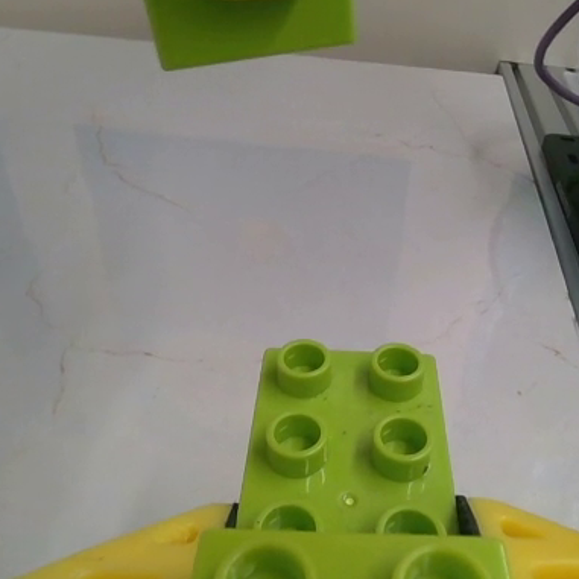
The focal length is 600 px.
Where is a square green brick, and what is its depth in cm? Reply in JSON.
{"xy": [202, 29], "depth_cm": 9.0}
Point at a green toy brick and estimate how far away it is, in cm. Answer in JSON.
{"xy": [347, 452], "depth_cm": 9.2}
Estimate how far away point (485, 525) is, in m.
0.082
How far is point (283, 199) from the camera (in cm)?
36.9
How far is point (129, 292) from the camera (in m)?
0.290
